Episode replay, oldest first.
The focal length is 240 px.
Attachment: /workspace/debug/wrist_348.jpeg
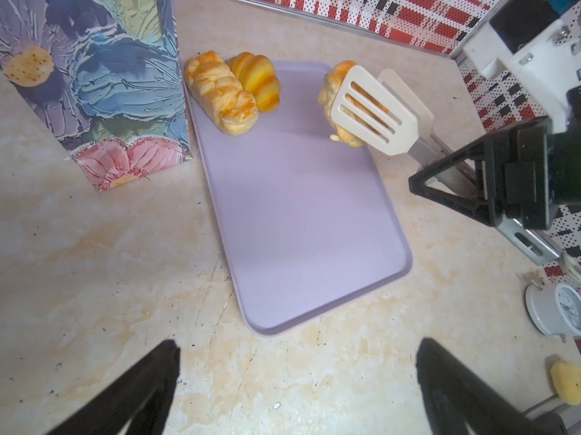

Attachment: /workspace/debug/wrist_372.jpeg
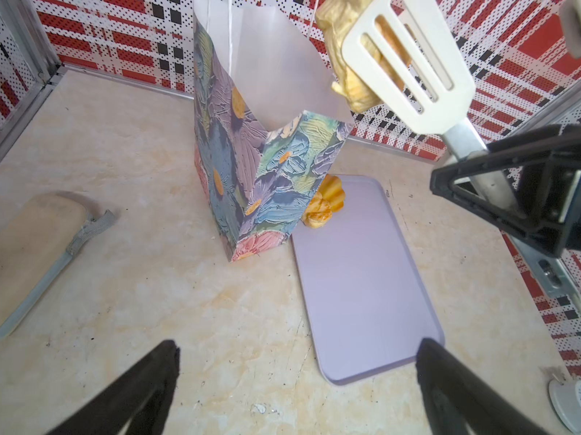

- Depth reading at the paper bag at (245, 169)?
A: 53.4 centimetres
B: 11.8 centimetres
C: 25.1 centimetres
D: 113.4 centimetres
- C
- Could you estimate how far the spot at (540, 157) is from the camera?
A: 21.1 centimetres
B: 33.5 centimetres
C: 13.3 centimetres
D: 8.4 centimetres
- C
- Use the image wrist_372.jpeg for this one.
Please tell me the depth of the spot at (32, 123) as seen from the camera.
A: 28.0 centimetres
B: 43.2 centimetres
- B
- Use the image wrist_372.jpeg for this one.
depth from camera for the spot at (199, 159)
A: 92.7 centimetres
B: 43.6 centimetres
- B
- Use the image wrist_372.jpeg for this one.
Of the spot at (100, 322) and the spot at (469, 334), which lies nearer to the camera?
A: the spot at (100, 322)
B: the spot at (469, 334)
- A
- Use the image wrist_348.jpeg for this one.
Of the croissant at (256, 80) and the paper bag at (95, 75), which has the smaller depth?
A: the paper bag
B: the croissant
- A
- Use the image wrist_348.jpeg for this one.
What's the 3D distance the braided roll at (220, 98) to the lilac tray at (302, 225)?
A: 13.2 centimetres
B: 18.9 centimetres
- B
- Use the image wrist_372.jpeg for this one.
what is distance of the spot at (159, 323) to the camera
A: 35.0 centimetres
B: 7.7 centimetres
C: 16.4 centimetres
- A
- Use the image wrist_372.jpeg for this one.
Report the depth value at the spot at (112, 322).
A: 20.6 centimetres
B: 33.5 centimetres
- B
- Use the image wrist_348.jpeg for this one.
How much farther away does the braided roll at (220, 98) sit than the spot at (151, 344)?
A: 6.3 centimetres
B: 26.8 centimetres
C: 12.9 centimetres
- A
